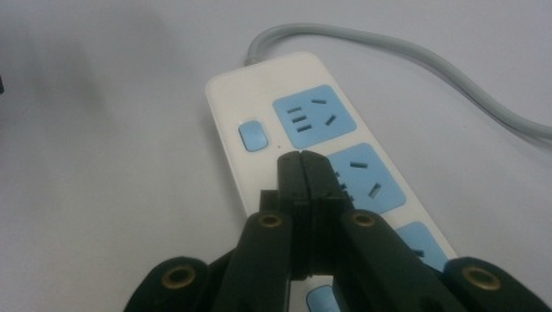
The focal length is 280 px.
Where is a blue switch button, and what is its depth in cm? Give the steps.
Pixel: (251, 131)
Edges: (242, 140), (263, 132)
Apparent span = sqrt((263 - 242)^2 + (140 - 132)^2) = 22 px
True span ≈ 1.1 cm
Depth = focal length * true span / apparent span = 280 * 1.1 / 22 = 14.0 cm
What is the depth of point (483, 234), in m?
0.140
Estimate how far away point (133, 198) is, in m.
0.157
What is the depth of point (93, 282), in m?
0.136
